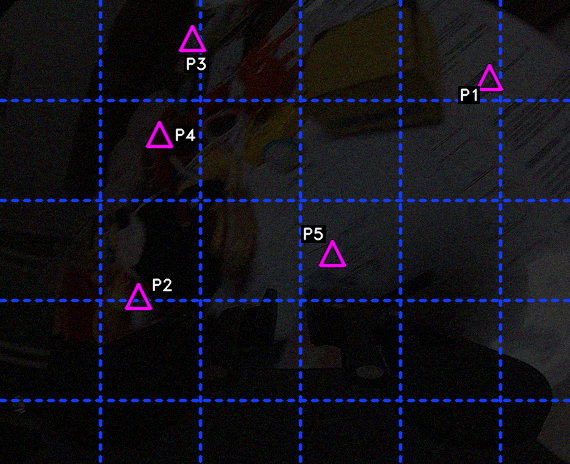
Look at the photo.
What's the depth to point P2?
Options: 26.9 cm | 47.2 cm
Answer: 26.9 cm
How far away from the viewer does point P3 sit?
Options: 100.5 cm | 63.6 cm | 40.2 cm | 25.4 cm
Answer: 63.6 cm
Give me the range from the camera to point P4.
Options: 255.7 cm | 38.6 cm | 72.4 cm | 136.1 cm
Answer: 38.6 cm
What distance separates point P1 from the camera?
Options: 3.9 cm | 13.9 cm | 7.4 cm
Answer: 13.9 cm
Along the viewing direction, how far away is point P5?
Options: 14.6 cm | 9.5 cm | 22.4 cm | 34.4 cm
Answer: 22.4 cm
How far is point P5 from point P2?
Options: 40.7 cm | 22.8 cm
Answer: 22.8 cm
